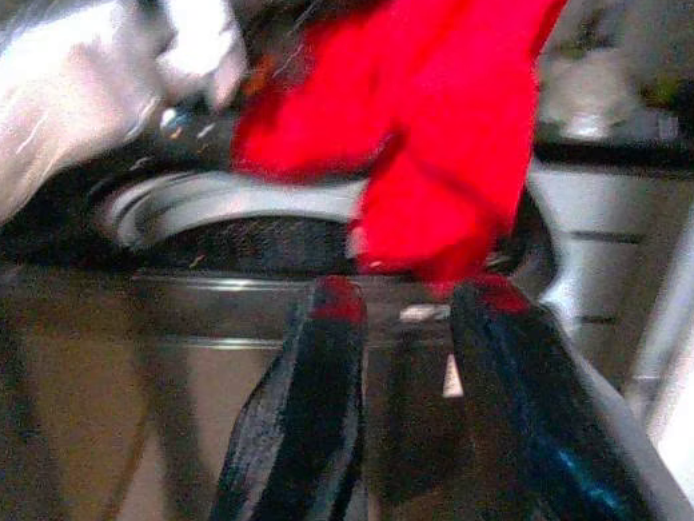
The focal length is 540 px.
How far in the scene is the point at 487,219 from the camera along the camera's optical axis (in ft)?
1.071

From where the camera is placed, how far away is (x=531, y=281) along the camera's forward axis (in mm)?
416

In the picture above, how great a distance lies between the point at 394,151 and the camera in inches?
12.87

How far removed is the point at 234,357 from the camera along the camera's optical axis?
413 millimetres

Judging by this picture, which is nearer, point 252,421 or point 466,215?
point 252,421

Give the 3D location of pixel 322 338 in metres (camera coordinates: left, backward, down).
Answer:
(0.003, -0.075, 0.011)

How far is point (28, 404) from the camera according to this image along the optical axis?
465mm

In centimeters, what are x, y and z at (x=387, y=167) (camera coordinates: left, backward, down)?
(-2.5, -33.5, -5.7)

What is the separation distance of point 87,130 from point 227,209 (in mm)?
602

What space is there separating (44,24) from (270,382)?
7.61 inches

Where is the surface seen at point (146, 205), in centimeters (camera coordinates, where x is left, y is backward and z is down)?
(27.9, -76.4, -7.7)

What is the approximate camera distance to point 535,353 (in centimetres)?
7.0

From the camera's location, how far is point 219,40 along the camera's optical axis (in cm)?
23.8

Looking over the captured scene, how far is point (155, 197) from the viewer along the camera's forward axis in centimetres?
77.1

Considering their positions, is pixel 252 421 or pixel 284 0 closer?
pixel 252 421

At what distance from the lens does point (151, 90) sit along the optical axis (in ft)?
0.761

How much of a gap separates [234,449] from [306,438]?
0.034ft

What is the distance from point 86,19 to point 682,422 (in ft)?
1.350
